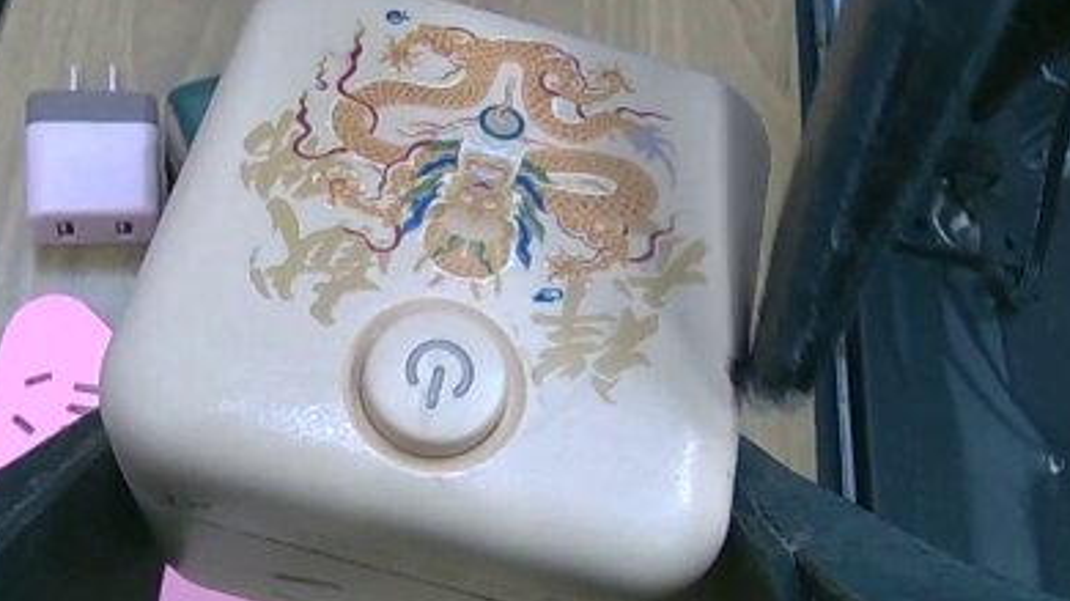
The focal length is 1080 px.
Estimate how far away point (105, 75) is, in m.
0.379
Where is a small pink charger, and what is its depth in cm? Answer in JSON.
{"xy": [91, 163], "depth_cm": 33.5}
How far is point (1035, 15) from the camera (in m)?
0.386
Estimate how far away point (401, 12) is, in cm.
11.1
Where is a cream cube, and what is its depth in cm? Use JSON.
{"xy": [443, 245], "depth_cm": 9.9}
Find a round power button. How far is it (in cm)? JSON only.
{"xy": [434, 385], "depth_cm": 9.2}
